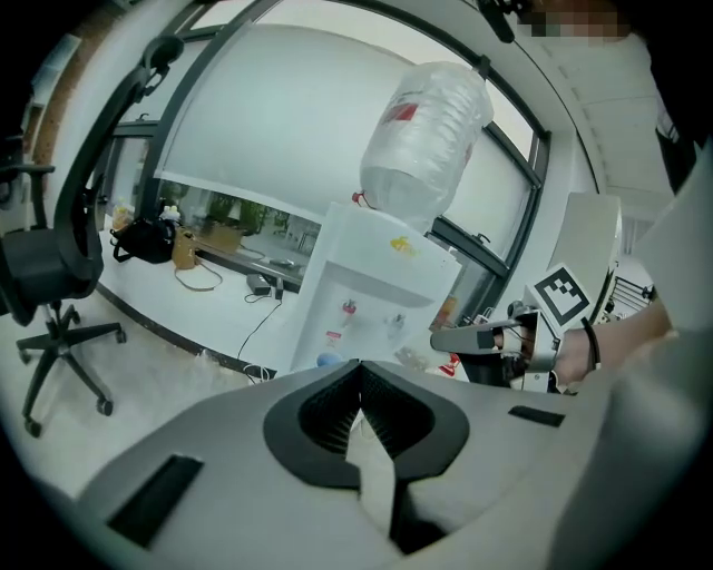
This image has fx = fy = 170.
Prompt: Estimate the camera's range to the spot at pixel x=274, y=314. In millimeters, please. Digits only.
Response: 652

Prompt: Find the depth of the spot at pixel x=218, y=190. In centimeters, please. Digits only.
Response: 69.5

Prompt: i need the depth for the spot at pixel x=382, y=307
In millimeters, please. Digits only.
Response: 373

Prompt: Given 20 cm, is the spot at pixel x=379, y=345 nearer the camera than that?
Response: no

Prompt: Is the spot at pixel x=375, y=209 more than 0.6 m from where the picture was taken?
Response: no

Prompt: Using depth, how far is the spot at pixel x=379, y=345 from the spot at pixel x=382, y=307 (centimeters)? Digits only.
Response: 10.6

